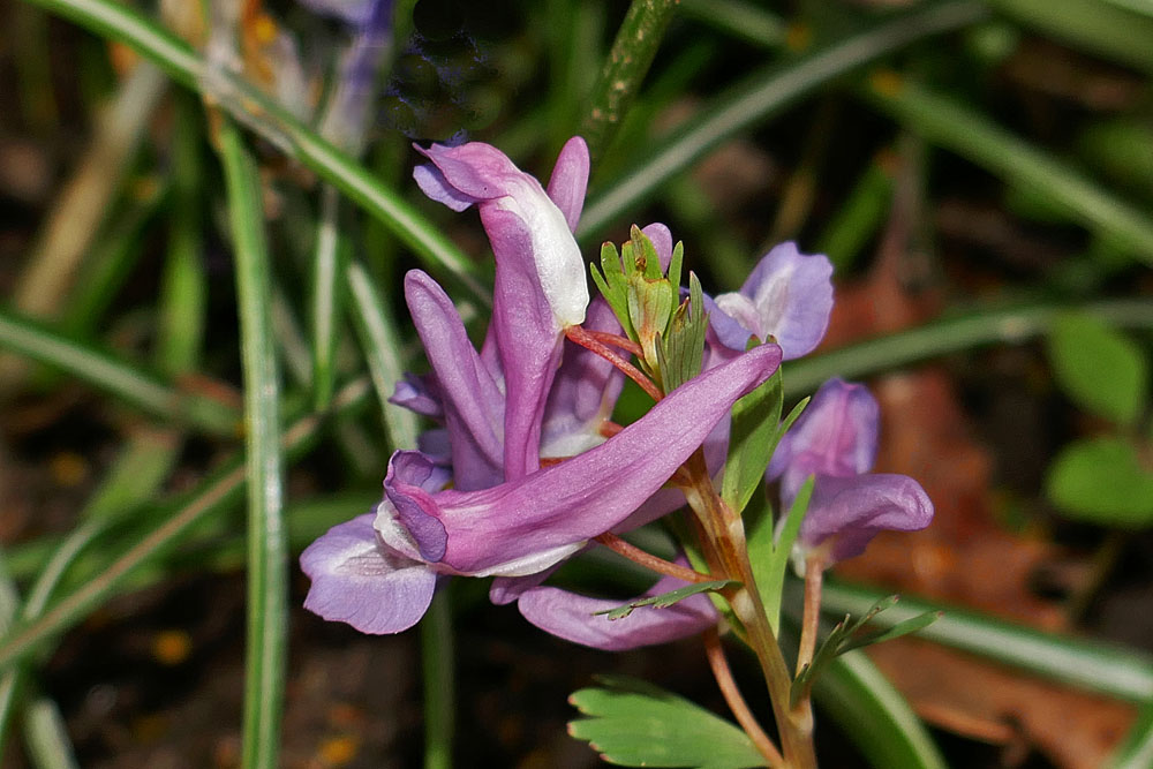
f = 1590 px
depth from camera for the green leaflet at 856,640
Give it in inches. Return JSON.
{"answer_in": 2.8}
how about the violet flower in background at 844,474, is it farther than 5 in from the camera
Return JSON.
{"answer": false}
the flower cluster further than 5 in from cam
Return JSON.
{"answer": false}
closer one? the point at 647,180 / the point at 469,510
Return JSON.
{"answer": "point at 469,510"}
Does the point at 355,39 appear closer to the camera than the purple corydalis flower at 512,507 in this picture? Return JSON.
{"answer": false}
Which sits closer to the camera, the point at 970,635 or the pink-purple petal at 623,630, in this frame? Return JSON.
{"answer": "pink-purple petal at 623,630"}
